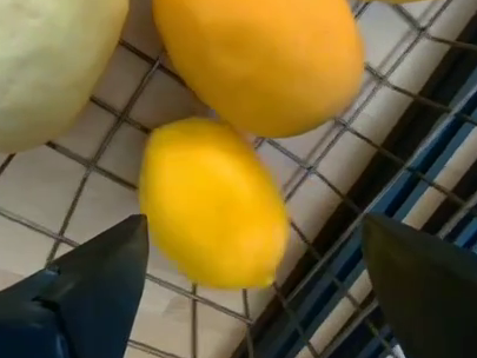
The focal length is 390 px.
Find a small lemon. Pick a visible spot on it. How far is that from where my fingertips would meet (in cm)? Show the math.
Where the fingertips would meet: pixel (252, 235), depth: about 10.9 cm
Small lemon: pixel (214, 201), depth: about 12.5 cm
Forward = object depth - fingertip depth = 12.5 - 10.9 = 1.6 cm
Right of the fingertips: about -1.1 cm
Down from the fingertips: about -0.8 cm
Total distance = sqrt(forward^2 + right^2 + down^2) = sqrt(1.6^2 + (-1.1)^2 + (-0.8)^2) = 2.1 cm
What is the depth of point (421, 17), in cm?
15.8
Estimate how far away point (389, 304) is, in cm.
9.2
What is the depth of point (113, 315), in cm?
8.2
